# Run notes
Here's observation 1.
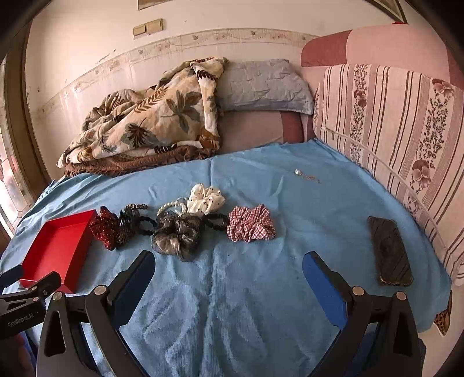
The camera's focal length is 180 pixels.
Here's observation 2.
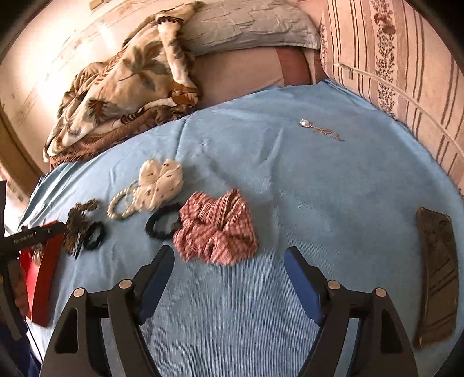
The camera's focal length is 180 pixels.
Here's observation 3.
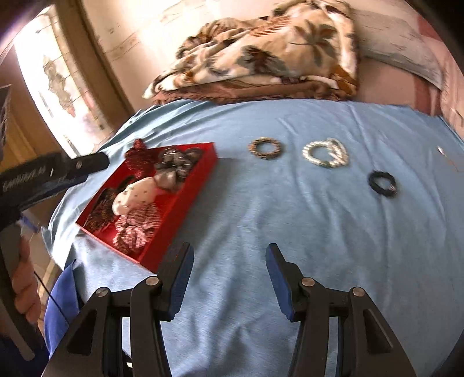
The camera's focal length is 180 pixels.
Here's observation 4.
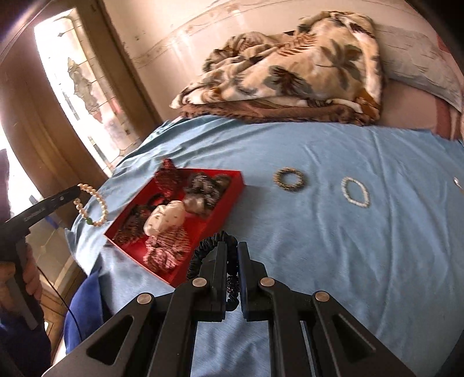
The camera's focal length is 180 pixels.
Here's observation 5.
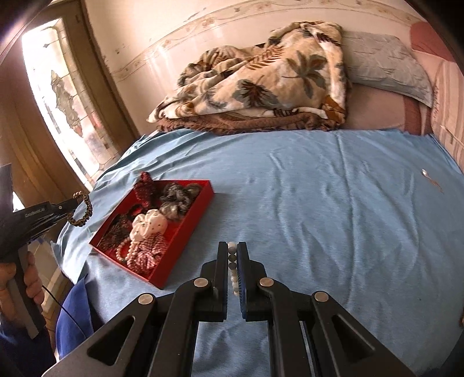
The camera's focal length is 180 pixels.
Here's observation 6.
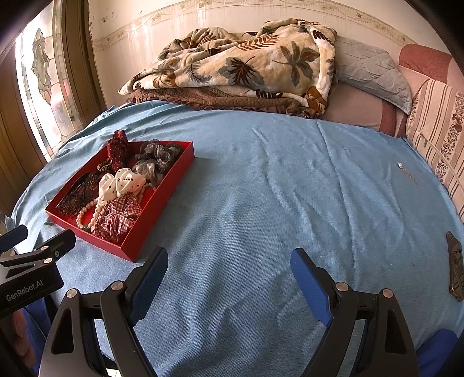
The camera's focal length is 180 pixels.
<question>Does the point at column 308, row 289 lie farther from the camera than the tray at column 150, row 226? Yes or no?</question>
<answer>No.</answer>
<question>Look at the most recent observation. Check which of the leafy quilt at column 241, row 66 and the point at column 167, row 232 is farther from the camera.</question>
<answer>The leafy quilt at column 241, row 66.</answer>
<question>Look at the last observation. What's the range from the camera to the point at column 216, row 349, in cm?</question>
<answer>12.2 cm.</answer>
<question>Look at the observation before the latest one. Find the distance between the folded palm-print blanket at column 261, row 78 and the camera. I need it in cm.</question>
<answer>44.8 cm.</answer>
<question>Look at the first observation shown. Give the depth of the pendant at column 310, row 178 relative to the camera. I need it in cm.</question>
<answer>44.3 cm.</answer>
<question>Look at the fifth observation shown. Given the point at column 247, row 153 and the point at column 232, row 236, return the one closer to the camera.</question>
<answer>The point at column 232, row 236.</answer>
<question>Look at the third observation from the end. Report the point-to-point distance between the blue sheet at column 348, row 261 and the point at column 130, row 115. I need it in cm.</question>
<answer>136.6 cm.</answer>
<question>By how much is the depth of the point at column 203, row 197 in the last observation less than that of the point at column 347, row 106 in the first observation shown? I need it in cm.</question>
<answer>14.2 cm.</answer>
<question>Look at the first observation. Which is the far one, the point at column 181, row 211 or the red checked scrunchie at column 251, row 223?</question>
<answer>The point at column 181, row 211.</answer>
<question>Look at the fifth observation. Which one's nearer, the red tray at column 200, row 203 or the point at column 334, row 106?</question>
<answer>The red tray at column 200, row 203.</answer>
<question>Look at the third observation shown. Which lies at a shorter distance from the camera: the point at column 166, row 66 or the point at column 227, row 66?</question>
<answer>The point at column 227, row 66.</answer>
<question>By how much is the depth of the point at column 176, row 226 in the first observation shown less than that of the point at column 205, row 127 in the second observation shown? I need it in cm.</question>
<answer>6.1 cm.</answer>
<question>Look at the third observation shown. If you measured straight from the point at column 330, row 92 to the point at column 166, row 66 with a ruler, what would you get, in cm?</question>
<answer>93.8 cm.</answer>
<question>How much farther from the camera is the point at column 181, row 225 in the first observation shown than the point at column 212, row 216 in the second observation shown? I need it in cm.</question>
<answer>11.6 cm.</answer>
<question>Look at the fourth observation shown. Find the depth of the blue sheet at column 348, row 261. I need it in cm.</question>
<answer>18.7 cm.</answer>
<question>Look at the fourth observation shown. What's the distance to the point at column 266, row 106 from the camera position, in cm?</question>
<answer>52.4 cm.</answer>
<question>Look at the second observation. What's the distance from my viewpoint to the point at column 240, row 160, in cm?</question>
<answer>25.6 cm.</answer>
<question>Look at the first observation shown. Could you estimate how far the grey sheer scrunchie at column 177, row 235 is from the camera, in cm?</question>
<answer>29.0 cm.</answer>
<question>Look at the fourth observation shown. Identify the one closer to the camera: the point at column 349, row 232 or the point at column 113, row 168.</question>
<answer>The point at column 349, row 232.</answer>
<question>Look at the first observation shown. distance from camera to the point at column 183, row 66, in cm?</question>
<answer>63.8 cm.</answer>
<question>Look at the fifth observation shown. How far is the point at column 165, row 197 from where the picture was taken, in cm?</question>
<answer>36.4 cm.</answer>
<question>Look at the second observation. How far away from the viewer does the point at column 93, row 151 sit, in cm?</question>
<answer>47.6 cm.</answer>
